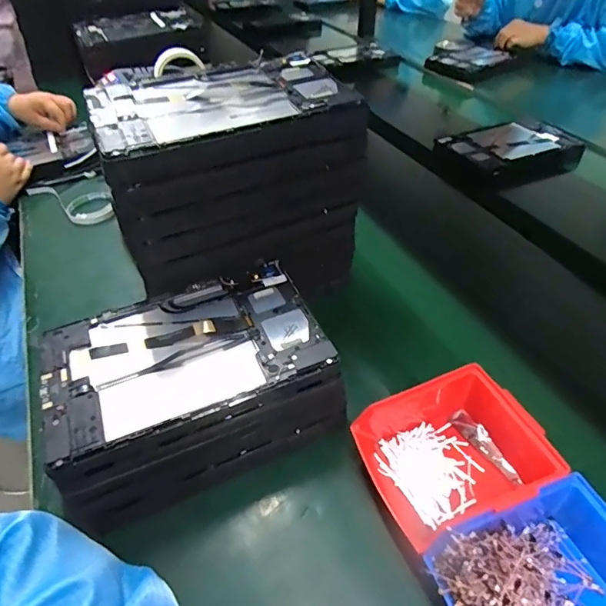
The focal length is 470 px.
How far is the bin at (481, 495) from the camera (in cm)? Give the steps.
Edges: (381, 500), (537, 421)
Actual size ≈ 15.5 cm
Size in pixels = √((537 - 381)² + (500 - 421)²) = 175 px
Depth = focal length × actual size / size in pixels = 470 × 15.5 / 175 = 41.6 cm
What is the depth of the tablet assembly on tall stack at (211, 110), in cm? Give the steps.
Edges: (90, 123), (325, 72)
Actual size ≈ 23.3 cm
Size in pixels = √((325 - 90)² + (123 - 72)²) = 240 px
Depth = focal length × actual size / size in pixels = 470 × 23.3 / 240 = 45.6 cm
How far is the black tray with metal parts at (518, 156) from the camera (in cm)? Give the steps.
Edges: (450, 171), (580, 140)
Actual size ≈ 25.7 cm
Size in pixels = √((580 - 450)² + (171 - 140)²) = 134 px
Depth = focal length × actual size / size in pixels = 470 × 25.7 / 134 = 90.1 cm
